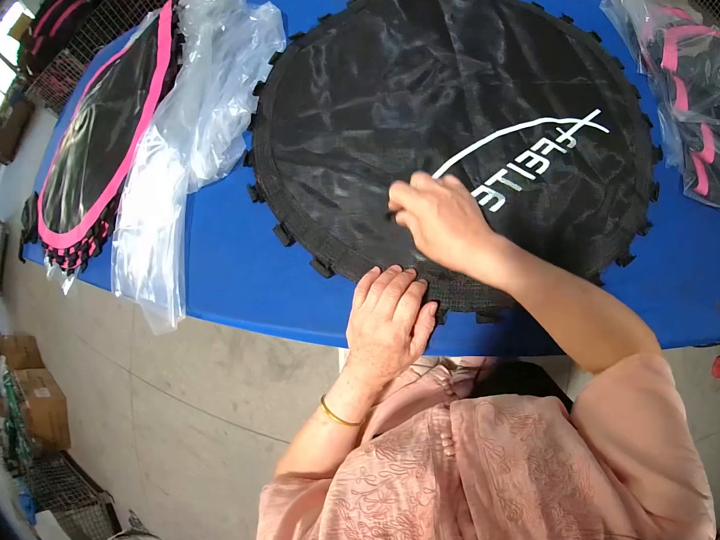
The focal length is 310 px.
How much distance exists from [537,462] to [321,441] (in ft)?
0.88

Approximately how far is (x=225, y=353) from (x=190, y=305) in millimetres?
799

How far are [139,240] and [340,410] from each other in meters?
0.47

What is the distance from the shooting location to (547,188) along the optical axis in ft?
1.24

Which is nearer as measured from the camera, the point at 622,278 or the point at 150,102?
the point at 622,278

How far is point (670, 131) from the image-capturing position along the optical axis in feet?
1.09

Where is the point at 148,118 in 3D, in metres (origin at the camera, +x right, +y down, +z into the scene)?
(-0.449, -0.295, 0.476)

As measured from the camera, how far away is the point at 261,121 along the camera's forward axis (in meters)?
0.47

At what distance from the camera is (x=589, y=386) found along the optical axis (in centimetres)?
25.9

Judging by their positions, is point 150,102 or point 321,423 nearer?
point 321,423

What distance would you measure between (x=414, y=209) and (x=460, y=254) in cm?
7.1

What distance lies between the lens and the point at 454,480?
22.5 centimetres

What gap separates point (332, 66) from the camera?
1.553 feet

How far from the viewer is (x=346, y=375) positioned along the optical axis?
37.9 cm

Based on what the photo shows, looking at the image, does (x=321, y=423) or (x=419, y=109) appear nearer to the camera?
(x=321, y=423)

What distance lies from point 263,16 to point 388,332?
0.72 m

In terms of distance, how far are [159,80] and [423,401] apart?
2.526 feet

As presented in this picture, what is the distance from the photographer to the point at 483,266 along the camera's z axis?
0.31m

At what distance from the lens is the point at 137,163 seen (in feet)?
1.46

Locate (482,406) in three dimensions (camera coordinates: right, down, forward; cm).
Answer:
(12.8, 15.0, 29.9)

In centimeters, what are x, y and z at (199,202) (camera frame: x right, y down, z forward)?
(-27.6, -10.9, 47.2)
